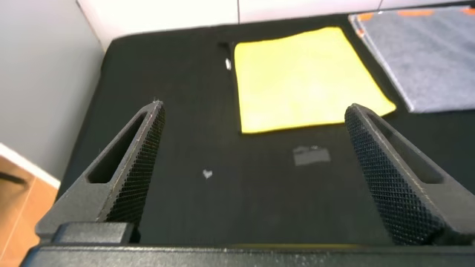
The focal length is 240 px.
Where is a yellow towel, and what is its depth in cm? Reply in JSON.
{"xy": [302, 74], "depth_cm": 51.9}
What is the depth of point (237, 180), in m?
0.386
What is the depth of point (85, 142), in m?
0.461
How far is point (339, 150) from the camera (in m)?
0.406
